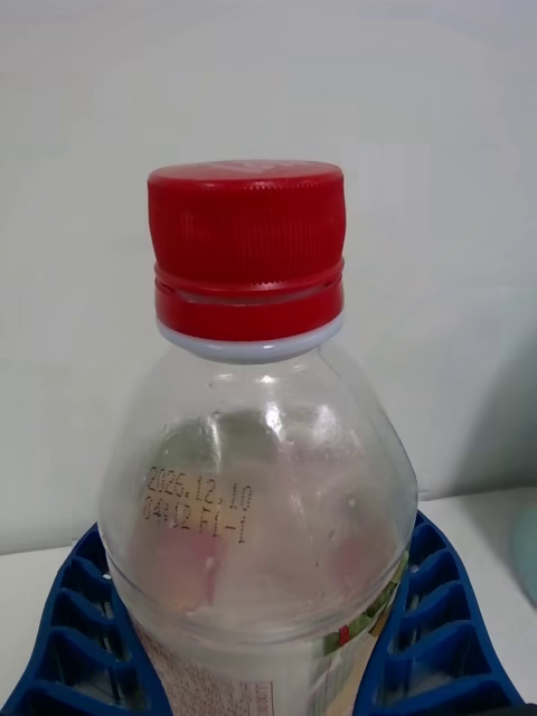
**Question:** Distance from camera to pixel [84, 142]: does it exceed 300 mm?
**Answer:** Nope.

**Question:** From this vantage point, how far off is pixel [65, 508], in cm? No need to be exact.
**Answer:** Approx. 30 cm.

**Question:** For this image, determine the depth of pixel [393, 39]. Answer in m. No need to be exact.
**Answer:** Approx. 0.19 m.

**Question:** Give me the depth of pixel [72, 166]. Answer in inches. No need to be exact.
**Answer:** Approx. 8 in.

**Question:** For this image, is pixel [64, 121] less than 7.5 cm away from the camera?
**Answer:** Nope.

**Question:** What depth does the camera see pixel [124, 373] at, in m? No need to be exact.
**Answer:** Approx. 0.26 m.

